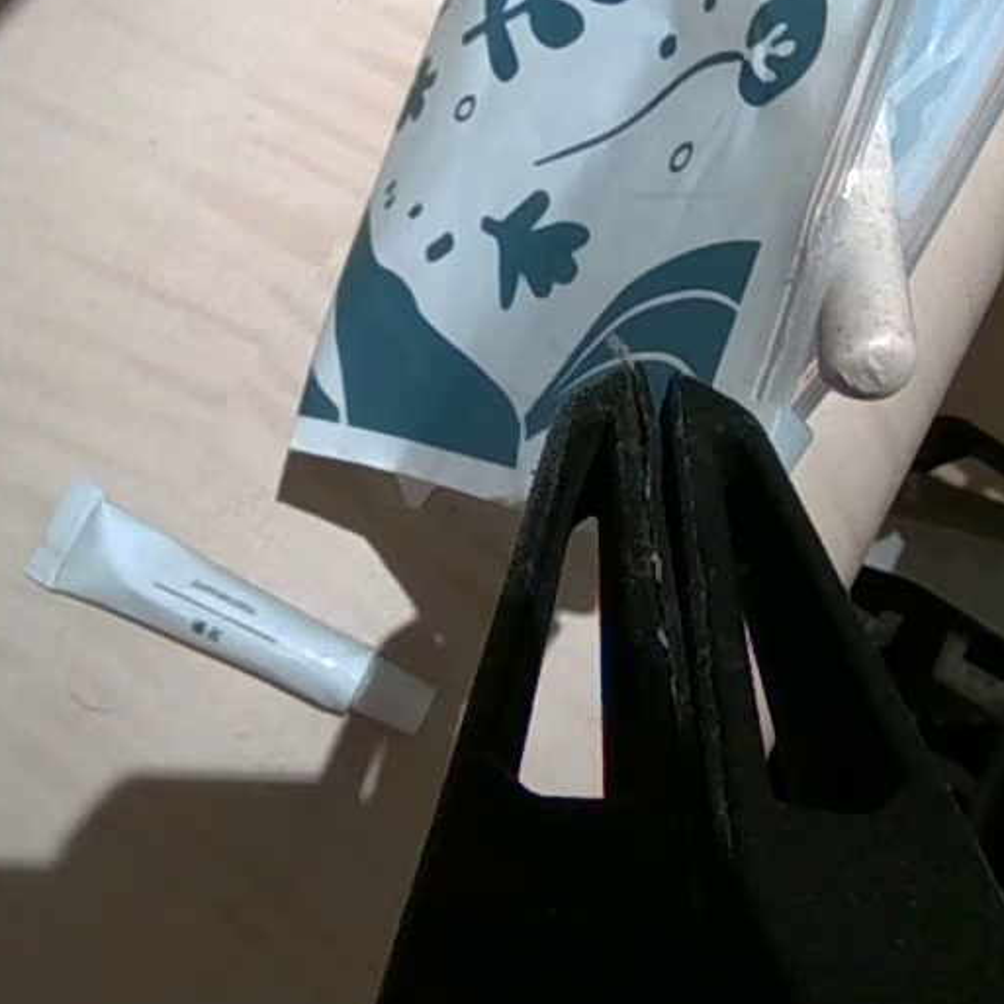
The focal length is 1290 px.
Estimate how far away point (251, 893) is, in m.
0.217
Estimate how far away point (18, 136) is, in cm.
23.9
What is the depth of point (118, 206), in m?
0.241
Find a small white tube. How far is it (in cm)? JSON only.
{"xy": [228, 625], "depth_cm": 21.7}
